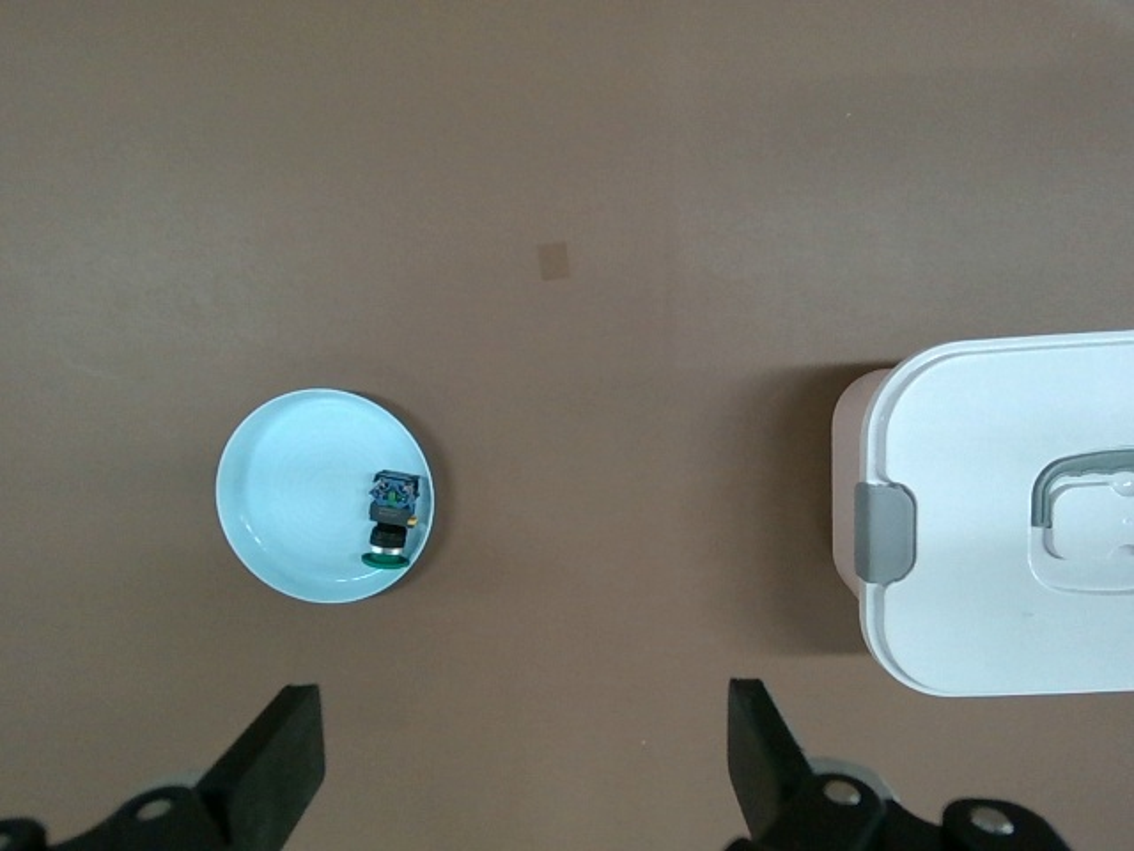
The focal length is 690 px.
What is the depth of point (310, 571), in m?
0.60
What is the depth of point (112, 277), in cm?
57.2
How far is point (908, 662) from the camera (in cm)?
44.7
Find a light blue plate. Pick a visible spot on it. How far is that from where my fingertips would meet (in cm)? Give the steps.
Where the fingertips would meet: at (529, 692), depth: about 16.4 cm
Light blue plate: at (302, 461), depth: about 58.9 cm
Ahead = object depth - fingertip depth = 58.9 - 16.4 = 42.5 cm
Right of the fingertips: about -22.2 cm
Down from the fingertips: about -3.8 cm
Distance = sqrt(ahead^2 + right^2 + down^2) = sqrt(42.5^2 + (-22.2)^2 + (-3.8)^2) = 48.1 cm
